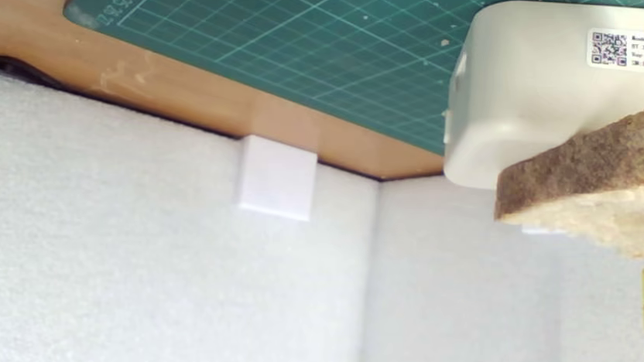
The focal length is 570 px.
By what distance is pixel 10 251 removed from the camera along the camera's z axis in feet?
1.350

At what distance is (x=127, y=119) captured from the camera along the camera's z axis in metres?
0.468

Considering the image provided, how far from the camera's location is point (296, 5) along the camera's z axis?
0.907 ft

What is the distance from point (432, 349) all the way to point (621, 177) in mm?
354

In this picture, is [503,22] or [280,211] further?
[280,211]

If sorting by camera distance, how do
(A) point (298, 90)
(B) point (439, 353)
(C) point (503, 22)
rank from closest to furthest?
1. (C) point (503, 22)
2. (A) point (298, 90)
3. (B) point (439, 353)

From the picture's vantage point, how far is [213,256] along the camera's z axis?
0.498 metres

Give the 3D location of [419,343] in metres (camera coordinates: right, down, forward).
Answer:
(0.090, 0.150, 0.529)

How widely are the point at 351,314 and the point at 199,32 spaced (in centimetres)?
35.0

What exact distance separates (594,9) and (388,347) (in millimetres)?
396

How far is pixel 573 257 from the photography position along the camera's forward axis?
16.99 inches

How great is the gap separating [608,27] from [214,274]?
364 millimetres

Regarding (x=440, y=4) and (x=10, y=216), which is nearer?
(x=440, y=4)

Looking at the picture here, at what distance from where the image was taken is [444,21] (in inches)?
10.74

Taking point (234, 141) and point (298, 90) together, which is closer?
point (298, 90)

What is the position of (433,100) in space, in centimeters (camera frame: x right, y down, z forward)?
(7.4, -5.3, 37.3)

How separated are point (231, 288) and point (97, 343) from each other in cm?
11.4

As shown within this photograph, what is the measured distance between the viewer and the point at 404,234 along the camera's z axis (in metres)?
0.577

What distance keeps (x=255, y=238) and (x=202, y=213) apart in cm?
5.5

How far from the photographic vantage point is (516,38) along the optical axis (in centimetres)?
24.2

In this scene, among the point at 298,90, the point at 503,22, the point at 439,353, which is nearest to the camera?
the point at 503,22

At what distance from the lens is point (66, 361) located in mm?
421

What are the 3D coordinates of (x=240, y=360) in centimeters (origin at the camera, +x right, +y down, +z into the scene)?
(-7.0, 15.4, 50.0)
